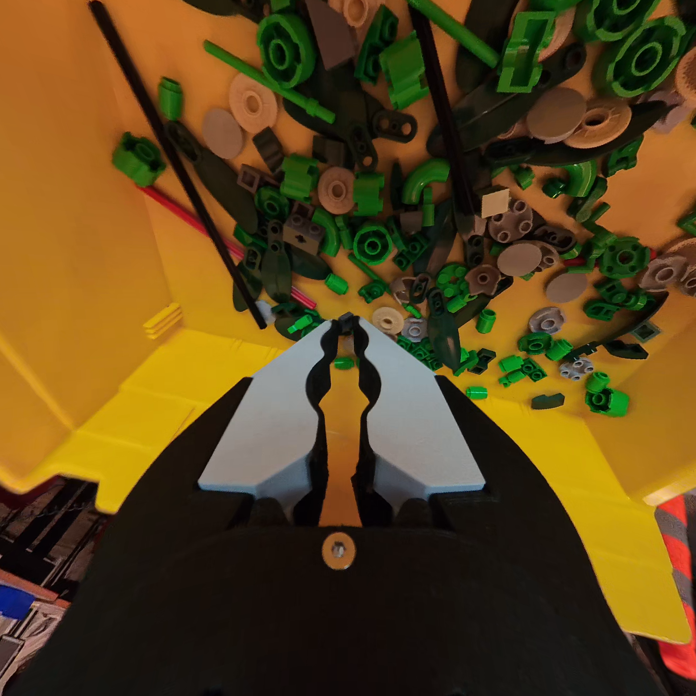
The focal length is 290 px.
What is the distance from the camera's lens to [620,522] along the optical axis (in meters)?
0.142

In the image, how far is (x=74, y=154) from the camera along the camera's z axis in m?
0.104

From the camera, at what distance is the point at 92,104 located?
0.105 m

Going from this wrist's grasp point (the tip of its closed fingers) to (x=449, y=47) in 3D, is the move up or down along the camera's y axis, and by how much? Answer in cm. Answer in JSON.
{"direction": "up", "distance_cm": 8.0}

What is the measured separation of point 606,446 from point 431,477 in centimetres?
16.4

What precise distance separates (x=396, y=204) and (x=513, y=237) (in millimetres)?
49

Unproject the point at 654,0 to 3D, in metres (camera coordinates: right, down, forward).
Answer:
(0.077, -0.087, 0.073)

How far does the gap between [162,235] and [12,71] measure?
0.067 meters

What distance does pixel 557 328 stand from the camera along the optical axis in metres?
0.146

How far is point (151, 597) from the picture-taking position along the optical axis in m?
0.045

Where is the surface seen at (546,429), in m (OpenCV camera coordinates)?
(0.118, 0.049, 0.173)

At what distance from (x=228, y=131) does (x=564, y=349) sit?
0.586ft

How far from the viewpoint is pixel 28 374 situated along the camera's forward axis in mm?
109

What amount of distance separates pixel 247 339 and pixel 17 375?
0.319ft

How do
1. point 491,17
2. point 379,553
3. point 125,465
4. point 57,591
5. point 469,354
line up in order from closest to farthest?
1. point 379,553
2. point 491,17
3. point 125,465
4. point 469,354
5. point 57,591

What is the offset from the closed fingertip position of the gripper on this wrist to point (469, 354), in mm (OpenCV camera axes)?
(68, 18, 8)

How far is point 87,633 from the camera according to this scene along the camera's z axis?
1.75 inches

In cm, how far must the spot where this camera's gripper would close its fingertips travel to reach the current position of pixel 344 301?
1.1

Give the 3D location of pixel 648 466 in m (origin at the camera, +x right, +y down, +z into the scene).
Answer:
(0.148, 0.058, 0.144)

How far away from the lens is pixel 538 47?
0.268 feet

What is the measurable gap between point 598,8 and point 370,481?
140 millimetres

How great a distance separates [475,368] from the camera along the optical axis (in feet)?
0.554

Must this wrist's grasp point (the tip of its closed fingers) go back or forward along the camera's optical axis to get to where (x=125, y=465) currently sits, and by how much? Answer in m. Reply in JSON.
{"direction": "back", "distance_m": 0.025}

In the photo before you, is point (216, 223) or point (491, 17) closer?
point (491, 17)

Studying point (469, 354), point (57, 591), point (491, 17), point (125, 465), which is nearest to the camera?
point (491, 17)

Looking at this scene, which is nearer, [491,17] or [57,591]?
[491,17]

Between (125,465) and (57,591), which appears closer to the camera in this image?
(125,465)
